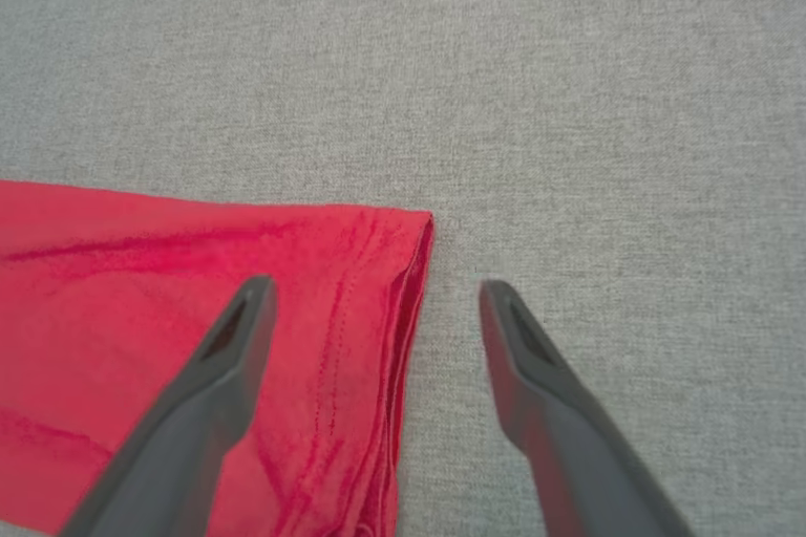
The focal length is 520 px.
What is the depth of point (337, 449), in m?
0.161
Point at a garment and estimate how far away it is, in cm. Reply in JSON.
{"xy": [316, 457], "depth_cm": 16.2}
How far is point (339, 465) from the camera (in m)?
0.159
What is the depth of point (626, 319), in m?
0.150
